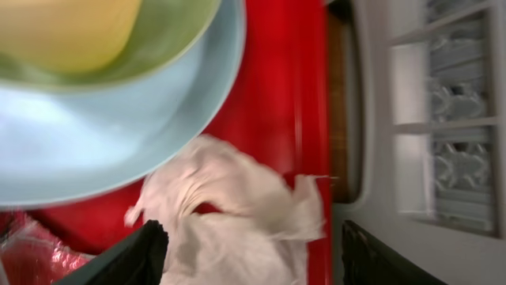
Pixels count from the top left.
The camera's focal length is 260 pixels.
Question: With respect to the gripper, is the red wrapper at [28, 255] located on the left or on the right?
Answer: left

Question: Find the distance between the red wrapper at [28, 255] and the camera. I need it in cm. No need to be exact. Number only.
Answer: 11

